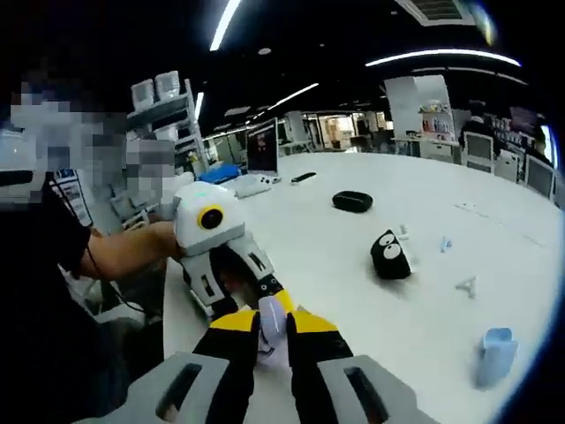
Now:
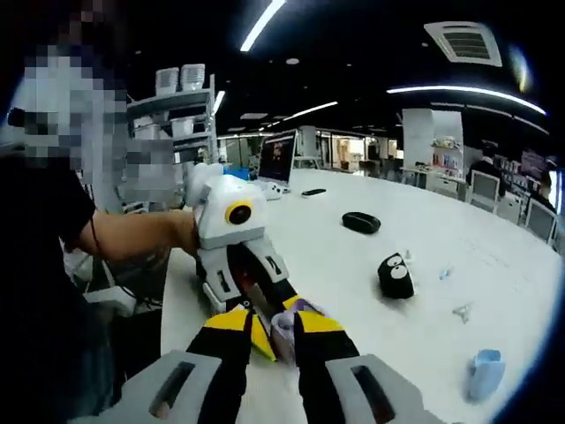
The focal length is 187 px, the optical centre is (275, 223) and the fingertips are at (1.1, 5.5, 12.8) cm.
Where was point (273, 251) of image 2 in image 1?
[255, 247]
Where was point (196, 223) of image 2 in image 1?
[175, 234]
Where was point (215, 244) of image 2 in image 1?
[196, 250]
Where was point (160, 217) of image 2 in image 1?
[147, 231]
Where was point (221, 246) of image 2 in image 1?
[203, 252]
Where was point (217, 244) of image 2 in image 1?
[198, 250]
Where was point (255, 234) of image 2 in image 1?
[234, 234]
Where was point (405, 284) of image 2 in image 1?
[400, 264]
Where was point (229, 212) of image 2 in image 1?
[200, 219]
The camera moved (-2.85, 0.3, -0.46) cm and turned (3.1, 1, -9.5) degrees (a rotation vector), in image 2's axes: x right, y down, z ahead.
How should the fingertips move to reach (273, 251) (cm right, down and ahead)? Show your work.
Same point in image 1: (255, 247)
Lens distortion: small
Without the rotation = (255, 247) rotated by (-3.1, -1, 9.5) degrees = (247, 253)
Parallax in x = 247 - 273 = -26 px
Pixels from centre = 247 - 275 = -28 px
Depth = (focal length * move right - pixels from centre * move ahead) / parallax = (187 * (-2.85) - (-28) * (-0.46)) / (-26) = (-532.95 - 12.88) / (-26) = -545.83 / (-26) = 21.0 cm
Right of the camera = (x - centre x) * depth / focal length = (273 - 275) * 21.0 / 187 = -0.2 cm
Down from the camera = (y - centre y) * depth / focal length = (251 - 223) * 21.0 / 187 = 3.1 cm
Offset = (right, down, depth) - fingertips = (-0.2, 3.1, 21.0) - (1.1, 5.5, 12.8) = (-1.3, -2.4, 8.2) cm
Between the fingers? no
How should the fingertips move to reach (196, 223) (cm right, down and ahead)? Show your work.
Same point in image 1: (175, 234)
Lens distortion: too large to triangulate
Depth ~ 18.4 cm
Right of the camera ~ -8.3 cm
Down from the camera ~ 0.0 cm
Offset = (right, down, depth) - fingertips = (-8.3, 0.0, 18.4) - (1.1, 5.5, 12.8) = (-9.4, -5.5, 5.6) cm
Between the fingers? no
